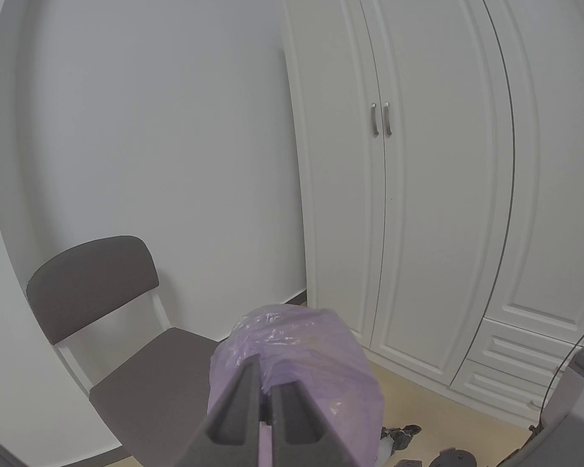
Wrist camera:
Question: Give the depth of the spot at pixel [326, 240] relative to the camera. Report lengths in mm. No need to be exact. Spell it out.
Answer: nine hundred ninety-four millimetres

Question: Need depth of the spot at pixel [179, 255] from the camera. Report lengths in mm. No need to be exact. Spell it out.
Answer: eight hundred forty-five millimetres

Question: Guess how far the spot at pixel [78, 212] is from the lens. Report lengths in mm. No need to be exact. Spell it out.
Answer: five hundred thirty-five millimetres

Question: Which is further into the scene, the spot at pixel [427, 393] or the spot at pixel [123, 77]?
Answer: the spot at pixel [427, 393]

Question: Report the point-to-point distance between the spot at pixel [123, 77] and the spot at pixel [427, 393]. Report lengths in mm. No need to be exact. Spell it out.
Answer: one thousand seven hundred eighty-eight millimetres

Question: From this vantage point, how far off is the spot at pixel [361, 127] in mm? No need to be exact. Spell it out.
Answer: seven hundred thirty-seven millimetres

